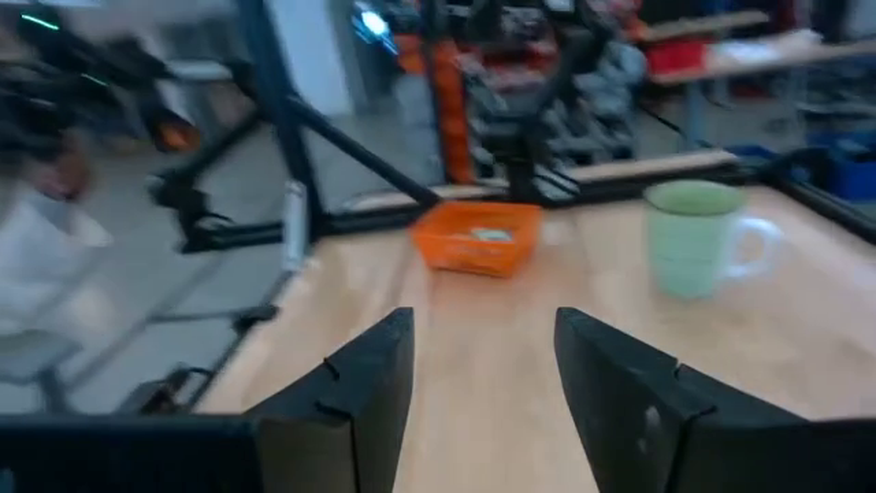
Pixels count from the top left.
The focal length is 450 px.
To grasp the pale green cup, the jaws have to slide right.
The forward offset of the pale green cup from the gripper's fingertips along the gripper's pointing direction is twenty-nine centimetres.
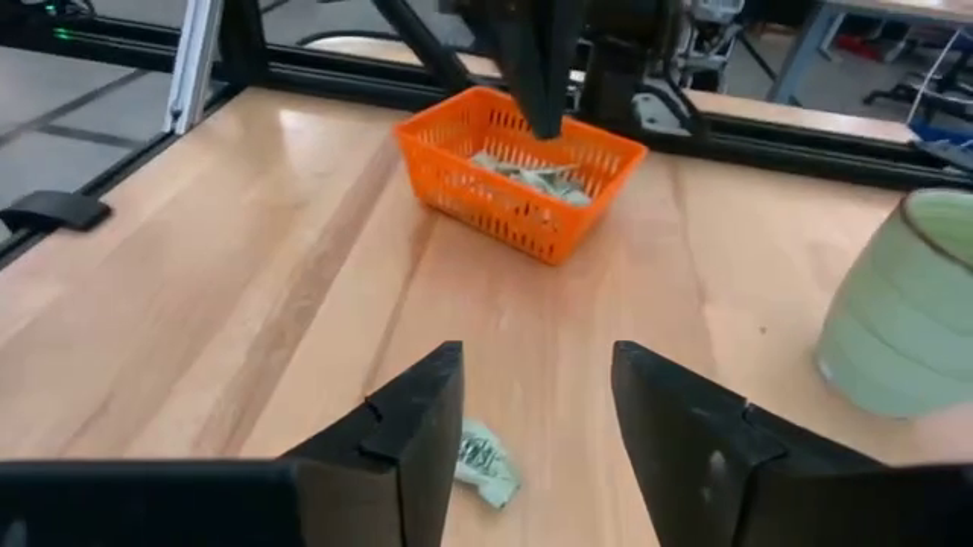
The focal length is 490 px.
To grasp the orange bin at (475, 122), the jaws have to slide left.
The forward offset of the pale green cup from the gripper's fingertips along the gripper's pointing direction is eleven centimetres.
